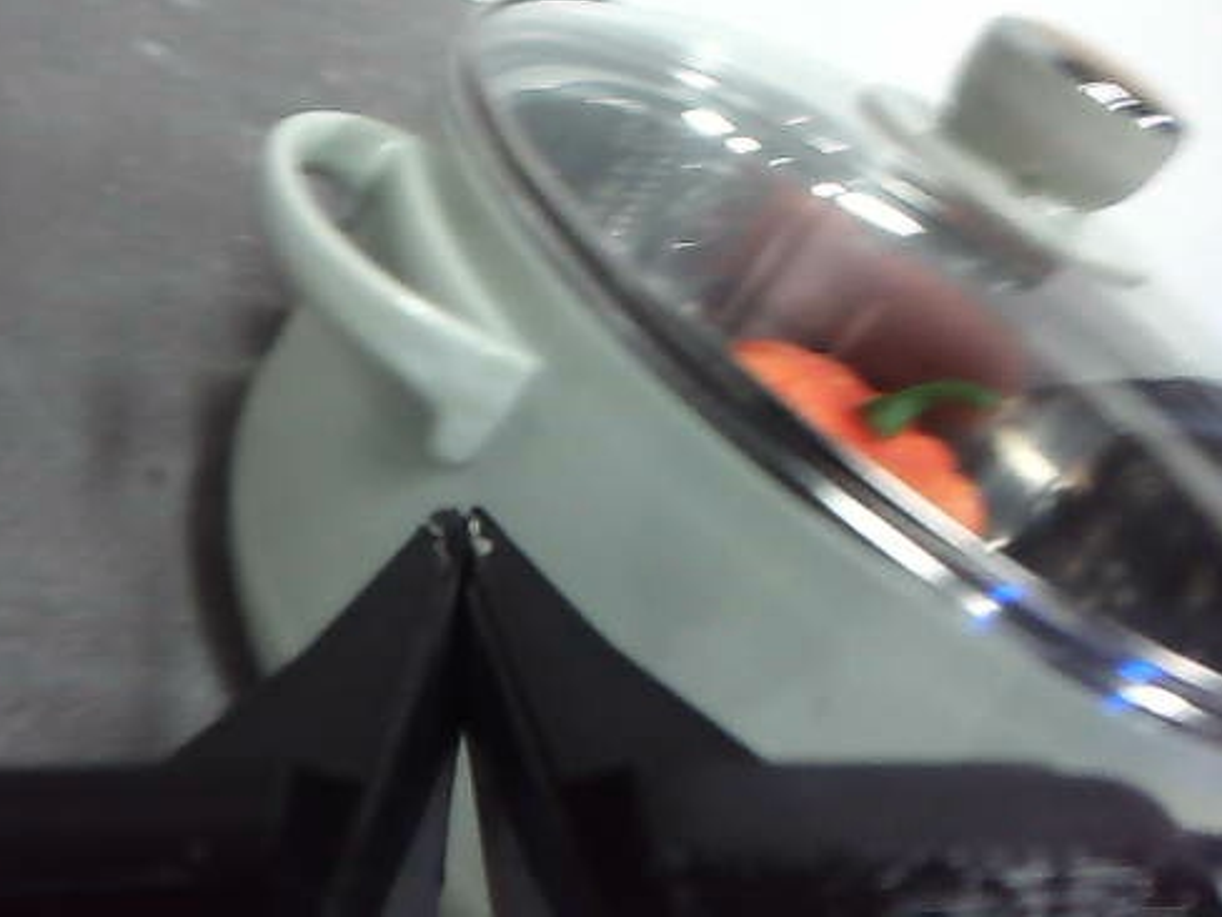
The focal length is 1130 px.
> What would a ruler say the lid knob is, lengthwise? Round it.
4 centimeters
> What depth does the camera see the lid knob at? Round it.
22 centimeters
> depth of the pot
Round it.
18 centimeters
